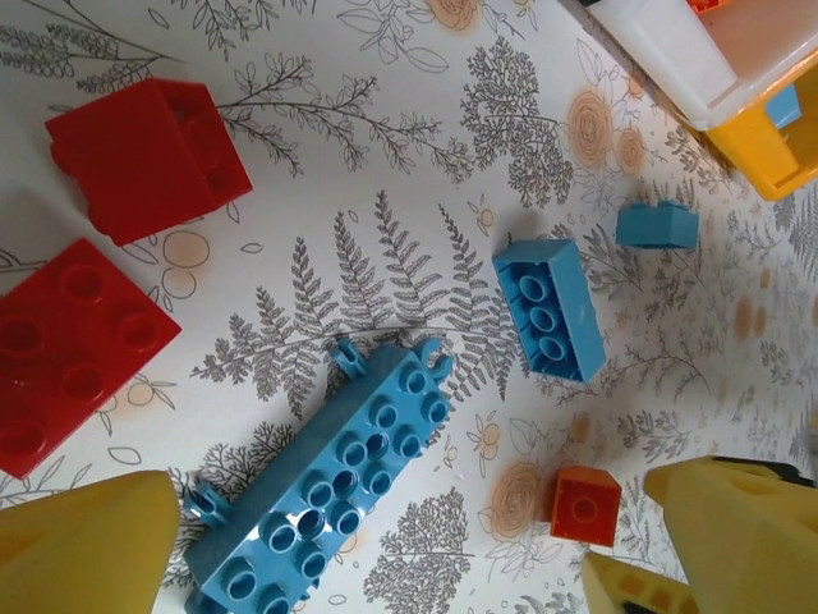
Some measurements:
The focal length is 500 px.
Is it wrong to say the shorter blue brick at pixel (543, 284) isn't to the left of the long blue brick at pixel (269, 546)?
no
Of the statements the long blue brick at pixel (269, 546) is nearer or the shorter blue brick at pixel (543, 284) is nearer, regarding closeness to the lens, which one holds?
the long blue brick is nearer
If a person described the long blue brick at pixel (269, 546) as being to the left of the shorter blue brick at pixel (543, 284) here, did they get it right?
yes
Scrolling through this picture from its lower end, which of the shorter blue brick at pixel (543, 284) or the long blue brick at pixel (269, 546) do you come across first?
the long blue brick
